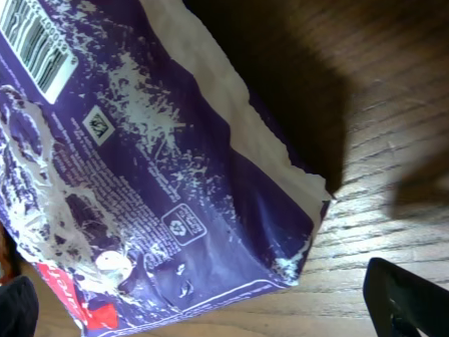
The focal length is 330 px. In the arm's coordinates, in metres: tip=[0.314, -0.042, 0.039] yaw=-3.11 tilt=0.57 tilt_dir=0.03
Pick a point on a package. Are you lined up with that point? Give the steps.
Package: at (156, 199)
Where the gripper would land: (189, 295)
Gap right in the image ≈ -0.008 m
Gap up in the image ≈ 0.031 m
Image right, in the arm's axes = (cos(yaw), sin(yaw)) = (cos(-3.11), sin(-3.11)) = (-1.000, -0.032)
Image up, in the arm's axes = (-sin(yaw), cos(yaw)) = (0.032, -1.000)
Move = gap right × image right + gap up × image up = -0.008 × (-1.000, -0.032) + 0.031 × (0.032, -1.000) = (0.009, -0.031) m
Goal = tip + move = (0.314, -0.042) + (0.009, -0.031) = (0.323, -0.073) m
Distance to move = √(0.009² + (-0.031)²) = 0.032 m
Lined up (within 0.02 m)? 0.032 ≥ 0.02, so no
